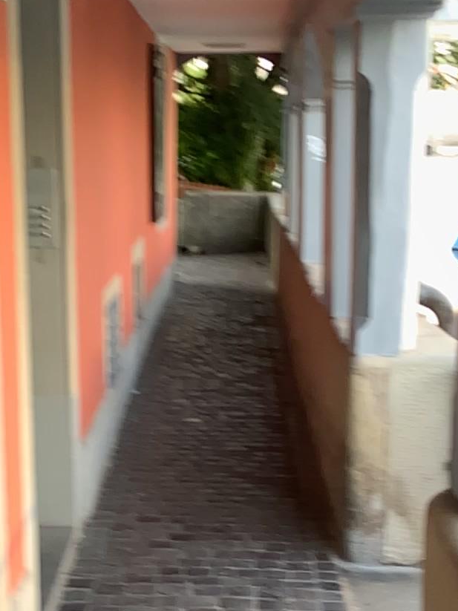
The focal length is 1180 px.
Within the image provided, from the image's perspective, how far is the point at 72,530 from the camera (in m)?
4.39

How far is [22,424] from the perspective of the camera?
3.78 metres

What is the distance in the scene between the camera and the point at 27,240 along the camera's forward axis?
13.4 ft

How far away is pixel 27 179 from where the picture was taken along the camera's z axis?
4097mm

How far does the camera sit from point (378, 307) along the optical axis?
402cm

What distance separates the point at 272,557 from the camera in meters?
4.24

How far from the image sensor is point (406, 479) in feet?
13.5
